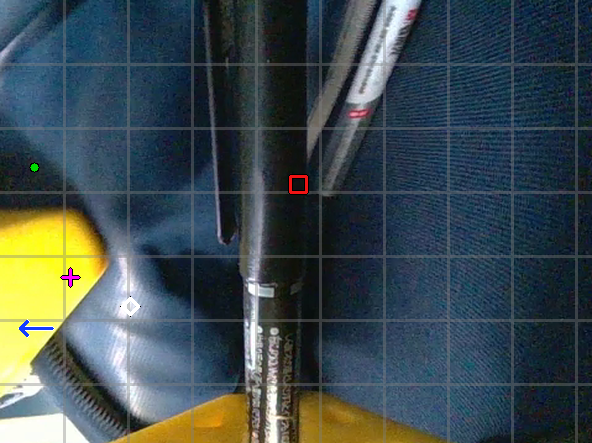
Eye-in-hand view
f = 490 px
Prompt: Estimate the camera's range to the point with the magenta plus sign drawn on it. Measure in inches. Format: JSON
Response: {"value_in": 4.0}

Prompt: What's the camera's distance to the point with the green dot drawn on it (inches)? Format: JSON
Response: {"value_in": 3.9}

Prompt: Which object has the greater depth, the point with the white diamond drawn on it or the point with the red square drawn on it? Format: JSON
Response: {"value": "point with the white diamond drawn on it"}

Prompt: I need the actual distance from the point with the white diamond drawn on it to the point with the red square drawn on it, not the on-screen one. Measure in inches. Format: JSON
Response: {"value_in": 2.5}

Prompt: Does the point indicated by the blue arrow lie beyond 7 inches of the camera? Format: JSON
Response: {"value": false}

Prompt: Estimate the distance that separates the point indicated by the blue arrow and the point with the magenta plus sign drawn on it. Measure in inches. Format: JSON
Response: {"value_in": 0.6}

